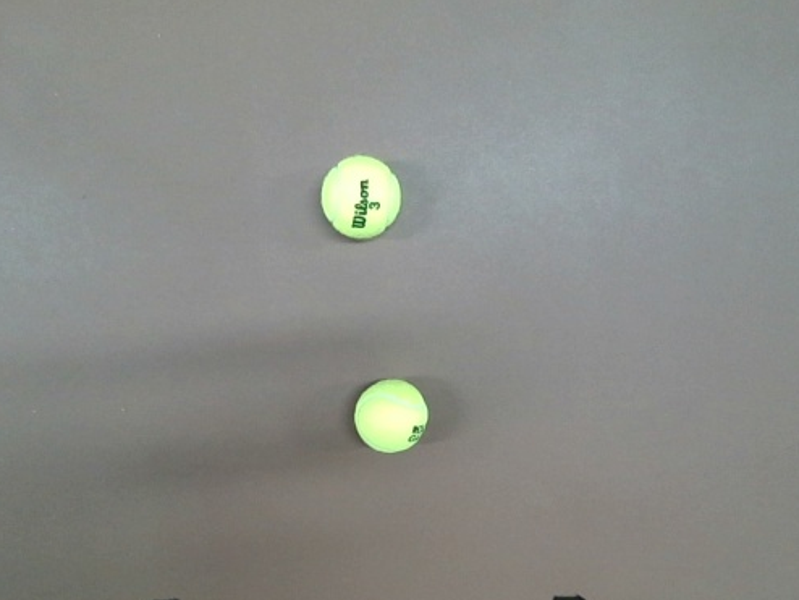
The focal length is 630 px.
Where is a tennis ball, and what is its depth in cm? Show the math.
Location: (361, 196)
Edge pixels: (361, 156), (361, 238)
Apparent size = 238 − 156 = 82 px
Real size ≈ 6.7 cm
Depth = focal length × real size / apparent size = 630 × 6.7 / 82 = 51.5 cm
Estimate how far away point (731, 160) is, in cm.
56.0
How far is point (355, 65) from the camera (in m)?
0.548
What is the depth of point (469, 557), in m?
0.650
